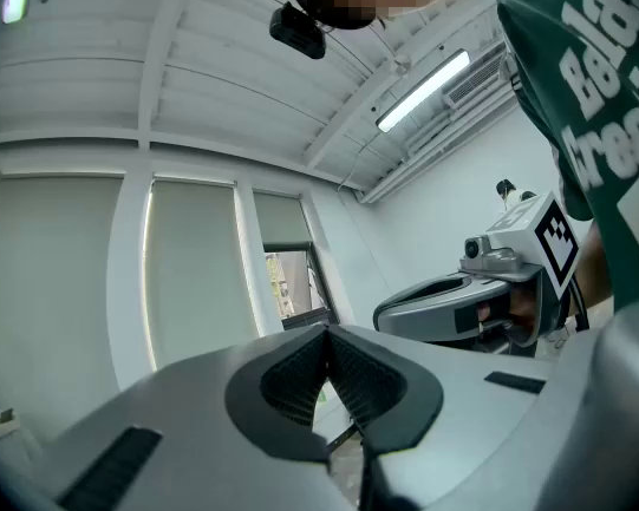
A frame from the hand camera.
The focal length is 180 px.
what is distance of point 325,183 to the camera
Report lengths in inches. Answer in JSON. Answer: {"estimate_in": 90.4}
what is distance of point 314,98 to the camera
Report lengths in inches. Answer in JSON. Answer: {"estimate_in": 49.5}
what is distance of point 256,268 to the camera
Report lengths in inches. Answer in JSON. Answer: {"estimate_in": 49.7}
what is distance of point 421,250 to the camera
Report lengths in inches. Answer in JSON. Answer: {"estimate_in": 93.2}
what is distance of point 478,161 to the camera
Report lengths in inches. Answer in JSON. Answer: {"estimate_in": 66.7}
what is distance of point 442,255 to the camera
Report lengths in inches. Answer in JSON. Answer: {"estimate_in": 85.3}
